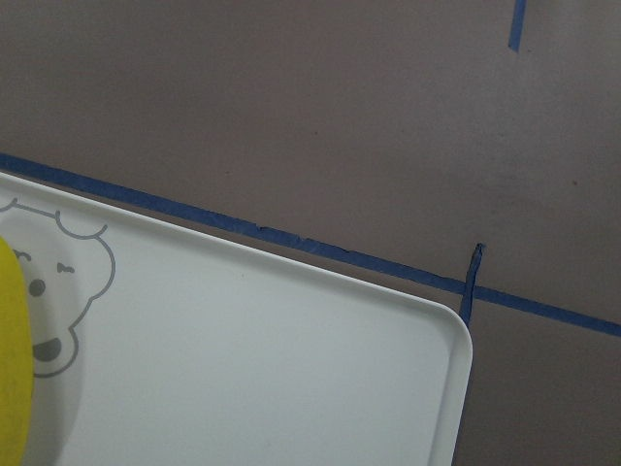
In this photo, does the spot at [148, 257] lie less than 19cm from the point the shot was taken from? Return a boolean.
False
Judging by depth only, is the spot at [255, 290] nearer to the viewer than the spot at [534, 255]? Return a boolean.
True
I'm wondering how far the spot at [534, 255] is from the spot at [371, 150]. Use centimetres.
15.5cm.
